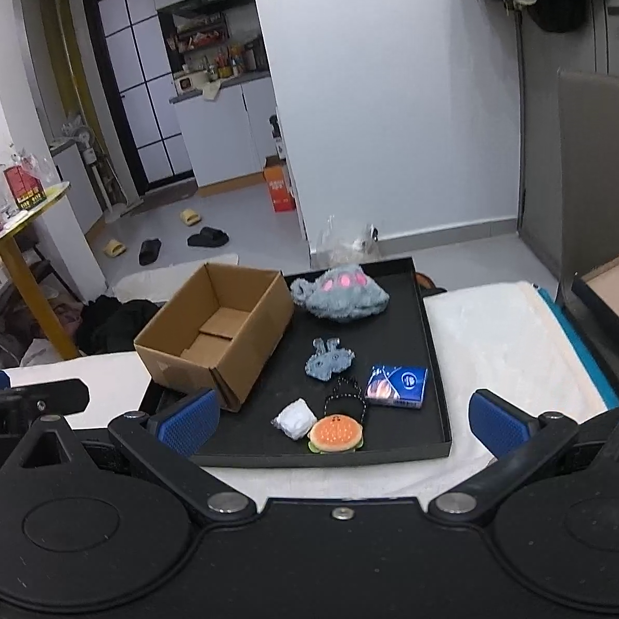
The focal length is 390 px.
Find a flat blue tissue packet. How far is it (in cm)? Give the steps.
Position in the image: (398, 385)
Opposite edges: (368, 383), (425, 388)
Size in pixels = √((425 - 368)² + (388 - 383)²) = 57 px
Physical size ≈ 7.2 cm
Depth = focal length × physical size / size in pixels = 390 × 7.2 / 57 = 49.3 cm
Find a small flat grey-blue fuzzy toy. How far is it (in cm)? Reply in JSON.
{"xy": [329, 361], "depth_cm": 52.1}
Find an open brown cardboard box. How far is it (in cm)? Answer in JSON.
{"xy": [216, 332], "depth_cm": 61.4}
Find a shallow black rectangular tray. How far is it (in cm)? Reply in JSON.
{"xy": [432, 372], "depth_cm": 49.6}
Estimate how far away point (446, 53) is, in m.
1.146
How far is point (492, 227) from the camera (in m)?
1.576
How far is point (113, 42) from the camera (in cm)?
221.4
